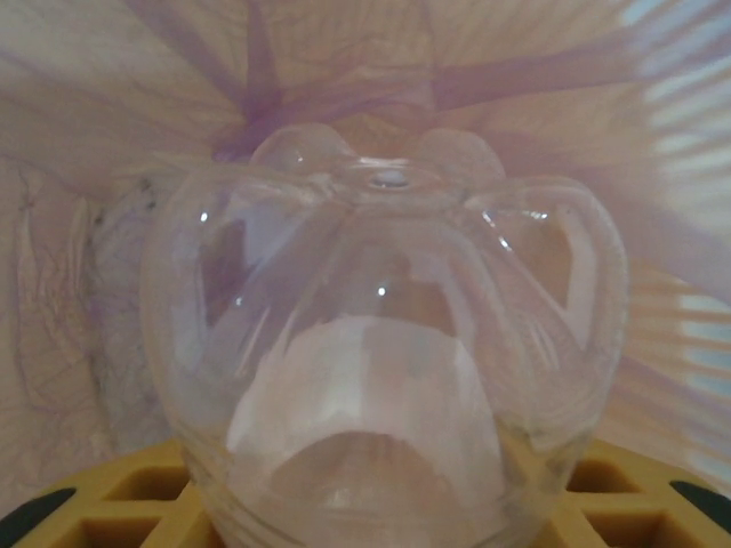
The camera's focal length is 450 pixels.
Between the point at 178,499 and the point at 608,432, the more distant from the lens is the point at 608,432.
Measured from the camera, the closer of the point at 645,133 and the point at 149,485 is the point at 149,485.
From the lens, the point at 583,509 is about 58 mm away.
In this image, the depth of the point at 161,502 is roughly 60 mm.
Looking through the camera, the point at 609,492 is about 66 mm away.
